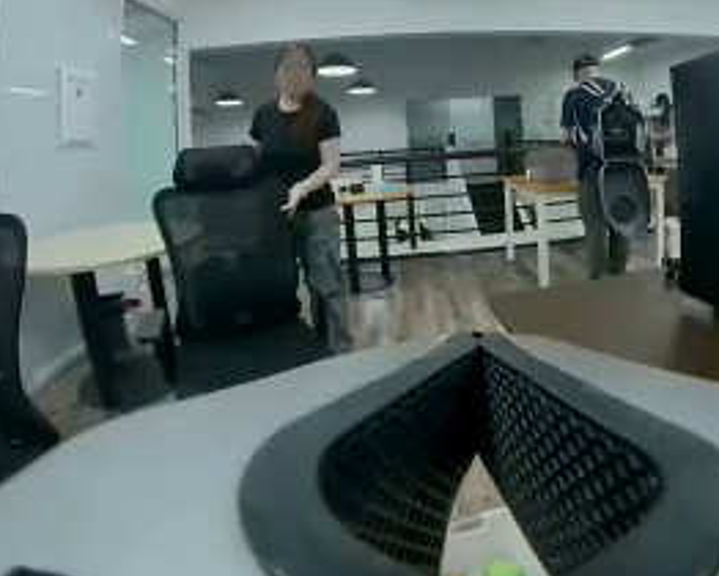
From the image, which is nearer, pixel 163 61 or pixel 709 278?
pixel 709 278

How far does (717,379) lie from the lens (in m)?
0.478

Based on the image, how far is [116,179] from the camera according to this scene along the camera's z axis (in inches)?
111.15

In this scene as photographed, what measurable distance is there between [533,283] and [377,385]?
10.210 feet

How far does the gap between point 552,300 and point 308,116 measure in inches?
54.39

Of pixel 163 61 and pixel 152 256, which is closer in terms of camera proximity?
pixel 152 256

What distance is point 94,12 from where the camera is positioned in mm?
2299

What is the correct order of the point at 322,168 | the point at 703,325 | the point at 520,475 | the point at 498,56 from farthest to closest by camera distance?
the point at 498,56, the point at 322,168, the point at 703,325, the point at 520,475

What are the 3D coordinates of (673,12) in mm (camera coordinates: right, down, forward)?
(3088, -2569, 2685)

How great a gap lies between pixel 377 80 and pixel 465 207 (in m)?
1.871

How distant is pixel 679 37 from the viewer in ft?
9.359

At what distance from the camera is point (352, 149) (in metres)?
4.812

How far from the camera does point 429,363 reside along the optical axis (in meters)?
0.106

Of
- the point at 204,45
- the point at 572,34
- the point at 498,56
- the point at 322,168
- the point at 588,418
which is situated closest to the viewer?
the point at 588,418

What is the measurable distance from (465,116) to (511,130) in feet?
1.928

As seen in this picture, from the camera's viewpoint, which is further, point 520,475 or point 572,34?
point 572,34

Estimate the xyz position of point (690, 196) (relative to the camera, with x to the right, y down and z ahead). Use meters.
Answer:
(0.611, -0.131, 0.612)

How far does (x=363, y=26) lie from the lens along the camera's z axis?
3257mm

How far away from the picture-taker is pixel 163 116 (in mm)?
3467

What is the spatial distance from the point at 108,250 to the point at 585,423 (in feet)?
7.900

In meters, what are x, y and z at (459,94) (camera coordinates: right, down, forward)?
(1.114, -2.210, 4.357)

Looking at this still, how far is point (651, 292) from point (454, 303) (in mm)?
2077

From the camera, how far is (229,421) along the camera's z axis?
88mm
